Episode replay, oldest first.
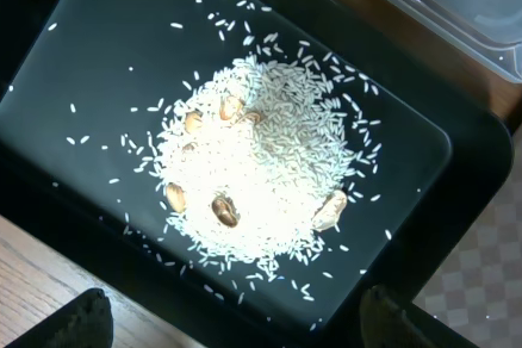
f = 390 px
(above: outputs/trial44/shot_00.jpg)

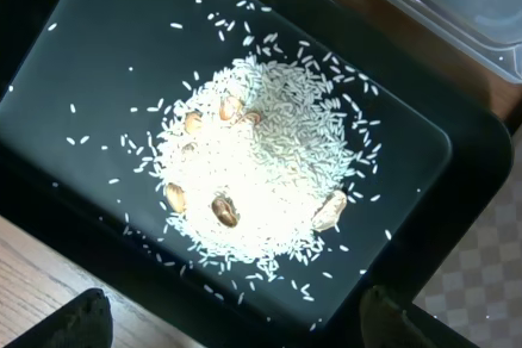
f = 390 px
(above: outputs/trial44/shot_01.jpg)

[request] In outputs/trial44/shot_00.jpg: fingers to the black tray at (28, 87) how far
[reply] The straight-line distance between the gripper tips and the black tray at (28, 87) is 20.4 centimetres.
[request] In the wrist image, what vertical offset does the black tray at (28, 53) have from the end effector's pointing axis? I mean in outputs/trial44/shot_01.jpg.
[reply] In the end effector frame, the vertical misalignment between the approach axis and the black tray at (28, 53) is 3.4 centimetres up.
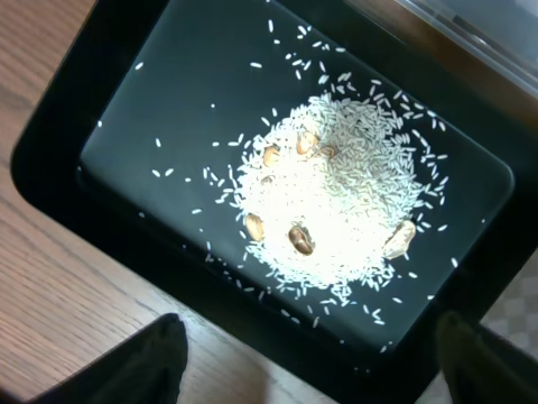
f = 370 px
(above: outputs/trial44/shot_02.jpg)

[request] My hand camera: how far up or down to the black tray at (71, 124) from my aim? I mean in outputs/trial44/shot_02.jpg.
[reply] Viewed through the wrist-mounted camera, the black tray at (71, 124) is displaced vertically from the gripper's boresight by 1.9 centimetres up.
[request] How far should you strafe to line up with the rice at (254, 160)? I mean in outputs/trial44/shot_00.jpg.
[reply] The left-right offset of the rice at (254, 160) with respect to the end effector is 1.3 centimetres right.
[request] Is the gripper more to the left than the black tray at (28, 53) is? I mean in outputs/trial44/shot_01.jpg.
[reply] No.
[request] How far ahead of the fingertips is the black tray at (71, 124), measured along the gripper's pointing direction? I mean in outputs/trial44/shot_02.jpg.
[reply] Ignoring sideways offset, the black tray at (71, 124) is ahead of the fingertips along the tool axis by 14.6 centimetres.
